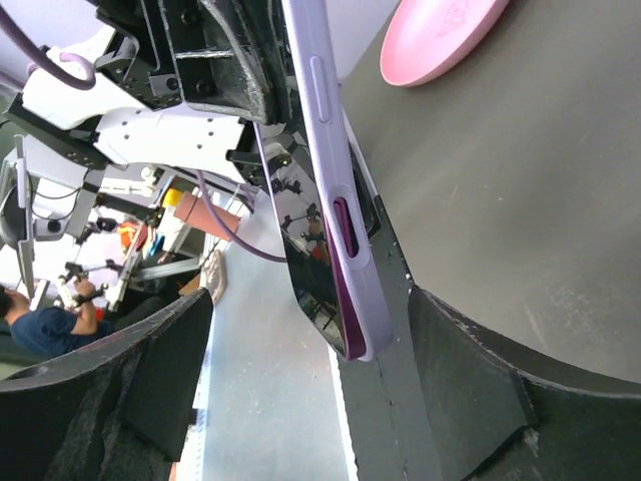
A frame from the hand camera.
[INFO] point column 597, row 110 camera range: 10.3 inches.
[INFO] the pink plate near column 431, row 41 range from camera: 18.1 inches.
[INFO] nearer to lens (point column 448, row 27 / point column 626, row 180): Point column 626, row 180.
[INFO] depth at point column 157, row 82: 7.7 inches.
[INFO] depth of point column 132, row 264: 115.8 inches.
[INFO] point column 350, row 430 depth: 13.8 inches.
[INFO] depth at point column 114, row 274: 120.6 inches.
